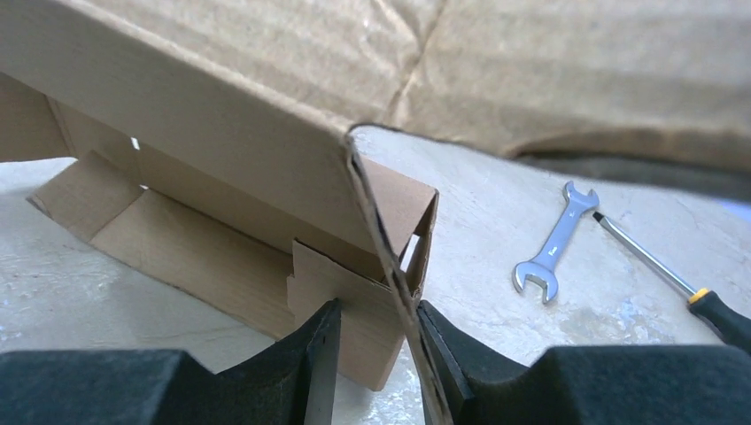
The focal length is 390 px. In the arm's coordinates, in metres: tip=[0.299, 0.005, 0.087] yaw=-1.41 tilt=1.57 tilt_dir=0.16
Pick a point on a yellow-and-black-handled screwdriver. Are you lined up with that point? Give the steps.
Yellow-and-black-handled screwdriver: pixel (731, 325)
Where the gripper would land if lowered vertically: (377, 285)
Offset right in the picture: about 0.276 m
Offset up in the picture: about 0.049 m (measured parallel to the ground, though from here the point appears below the landing spot)
Picture right, in the arm's axes = (cos(yaw), sin(yaw)) = (cos(-1.41), sin(-1.41)) = (0.160, -0.987)
Picture up, in the arm's axes = (-sin(yaw), cos(yaw)) = (0.987, 0.160)
Move = offset right * picture right + offset up * picture up = 0.276 * (0.160, -0.987) + 0.049 * (0.987, 0.160) = (0.093, -0.265) m
New position = tip + move = (0.299, 0.005) + (0.093, -0.265) = (0.392, -0.260) m
Length of the move = sqrt(0.093^2 + (-0.265)^2) = 0.281 m
Lined up (within 0.02 m)? 0.281 >= 0.02, so no
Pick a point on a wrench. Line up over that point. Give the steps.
Wrench: pixel (536, 270)
Where the gripper would land if lowered vertically: (377, 285)
Offset right in the picture: about 0.137 m
Offset up in the picture: about 0.084 m
Picture right, in the arm's axes = (cos(yaw), sin(yaw)) = (cos(-1.41), sin(-1.41)) = (0.160, -0.987)
Picture up, in the arm's axes = (-sin(yaw), cos(yaw)) = (0.987, 0.160)
Move = offset right * picture right + offset up * picture up = 0.137 * (0.160, -0.987) + 0.084 * (0.987, 0.160) = (0.105, -0.122) m
New position = tip + move = (0.299, 0.005) + (0.105, -0.122) = (0.404, -0.117) m
Length of the move = sqrt(0.105^2 + (-0.122)^2) = 0.161 m
Lined up to begin with (within 0.02 m)? 0.161 >= 0.02, so no
